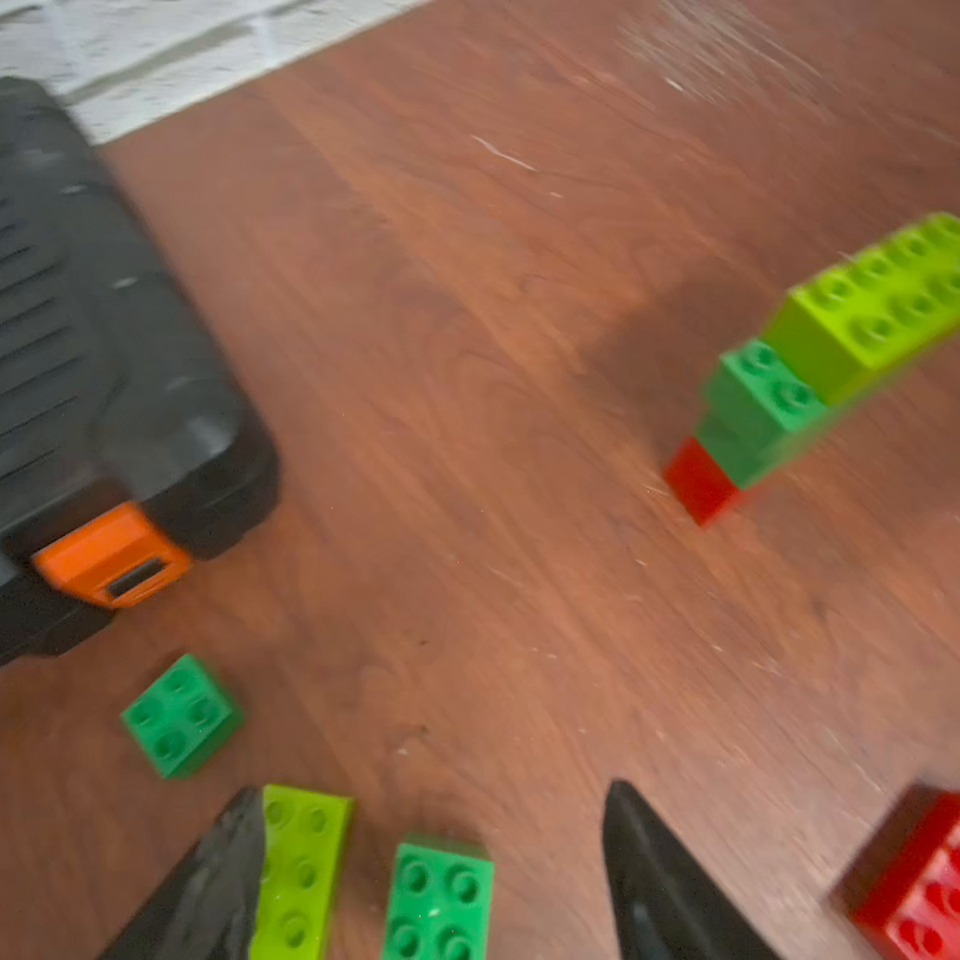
Which item is closer to the fingertips of the robot's gripper, the dark green square brick located at [437, 898] or the partly built spoon located at [847, 350]? dark green square brick
To be placed on the lime oblong brick located at [302, 874], does the partly built spoon located at [847, 350] have to go down or up in the frame? down
To place the partly built spoon located at [847, 350] at the lime oblong brick located at [302, 874], which direction across the image would it travel, left or right? left
